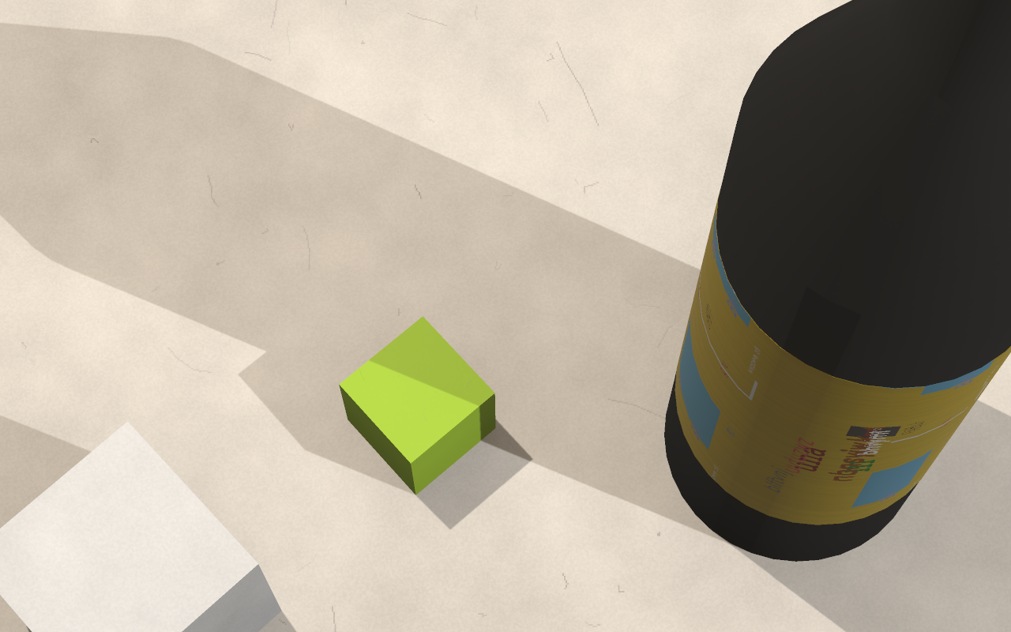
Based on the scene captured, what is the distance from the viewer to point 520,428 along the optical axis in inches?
21.99

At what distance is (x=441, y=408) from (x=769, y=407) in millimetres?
120

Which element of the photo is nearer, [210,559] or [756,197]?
[756,197]

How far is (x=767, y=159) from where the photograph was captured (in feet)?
1.223

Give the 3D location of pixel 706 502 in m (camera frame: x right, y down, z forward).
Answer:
(0.057, 0.053, 0.531)

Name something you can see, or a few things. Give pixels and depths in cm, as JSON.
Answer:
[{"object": "cube", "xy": [419, 404], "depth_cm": 52.8}]

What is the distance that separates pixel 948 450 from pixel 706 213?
0.342ft

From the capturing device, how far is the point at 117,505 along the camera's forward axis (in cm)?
49.4

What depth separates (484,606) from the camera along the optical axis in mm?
538

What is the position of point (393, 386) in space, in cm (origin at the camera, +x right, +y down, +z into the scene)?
(-3.2, 2.0, 53.0)

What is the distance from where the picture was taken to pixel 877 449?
1.458ft

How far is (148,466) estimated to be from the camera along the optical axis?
0.498 meters

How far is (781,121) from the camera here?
369 millimetres

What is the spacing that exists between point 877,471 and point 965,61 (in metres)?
0.165

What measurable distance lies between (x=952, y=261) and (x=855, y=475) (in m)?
0.118

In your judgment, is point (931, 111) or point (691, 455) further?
point (691, 455)

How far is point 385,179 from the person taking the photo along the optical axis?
1.934ft

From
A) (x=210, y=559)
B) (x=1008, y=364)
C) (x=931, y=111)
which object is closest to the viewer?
(x=931, y=111)
